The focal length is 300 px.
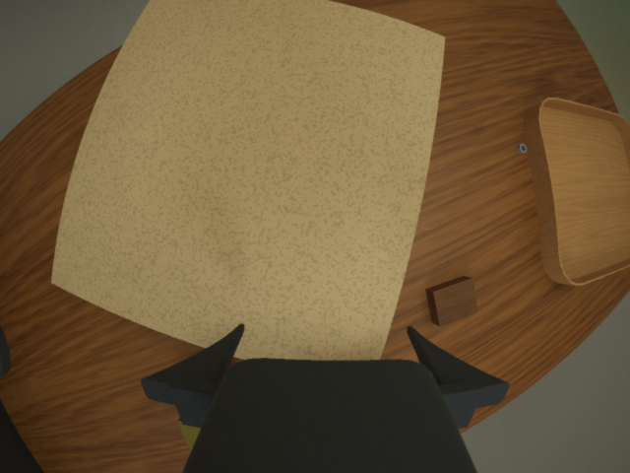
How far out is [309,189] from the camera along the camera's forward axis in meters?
0.17

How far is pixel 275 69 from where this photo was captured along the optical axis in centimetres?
17.4

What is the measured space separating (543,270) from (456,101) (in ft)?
0.65

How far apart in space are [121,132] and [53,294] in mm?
205

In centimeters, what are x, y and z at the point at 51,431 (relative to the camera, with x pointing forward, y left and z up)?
(22.4, 34.3, -25.3)

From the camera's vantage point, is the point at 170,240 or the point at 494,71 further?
the point at 494,71

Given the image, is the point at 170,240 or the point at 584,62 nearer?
the point at 170,240

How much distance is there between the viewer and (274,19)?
175mm

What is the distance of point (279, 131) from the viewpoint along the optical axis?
0.17 m

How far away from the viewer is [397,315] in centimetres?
24.7

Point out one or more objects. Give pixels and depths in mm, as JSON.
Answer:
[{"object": "box", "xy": [255, 175], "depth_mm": 173}, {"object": "tray", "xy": [580, 188], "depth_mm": 258}, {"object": "block", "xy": [452, 301], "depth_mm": 233}, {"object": "nut", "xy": [523, 147], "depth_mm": 254}]

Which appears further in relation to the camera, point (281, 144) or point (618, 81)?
point (618, 81)

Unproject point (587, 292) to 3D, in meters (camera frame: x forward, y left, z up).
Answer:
(0.260, -0.336, -0.069)

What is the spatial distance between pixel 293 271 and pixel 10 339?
0.39m

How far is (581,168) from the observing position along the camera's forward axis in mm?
259

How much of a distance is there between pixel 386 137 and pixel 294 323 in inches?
4.97

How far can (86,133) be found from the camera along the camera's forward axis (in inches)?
6.57

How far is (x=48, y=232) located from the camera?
231 millimetres
